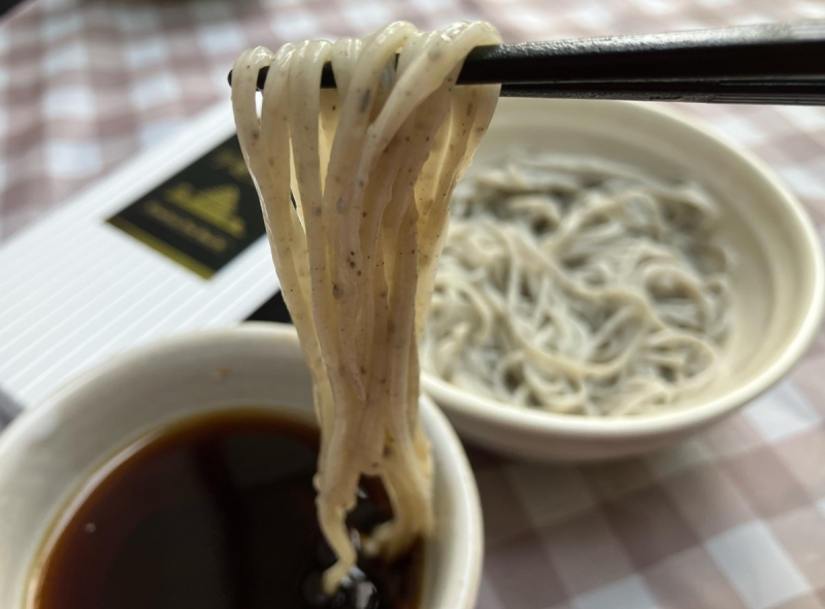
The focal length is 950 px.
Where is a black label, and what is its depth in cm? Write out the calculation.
Location: (199, 212)
Edge pixels: (137, 239), (253, 188)
Apparent span = √((253 − 137)² + (239 − 188)²) = 127 px
Actual span ≈ 4.0 cm
Depth = focal length × actual span / apparent span = 950 × 4.0 / 127 = 29.9 cm
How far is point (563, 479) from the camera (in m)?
0.261
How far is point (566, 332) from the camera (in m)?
0.298
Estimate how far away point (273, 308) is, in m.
0.275
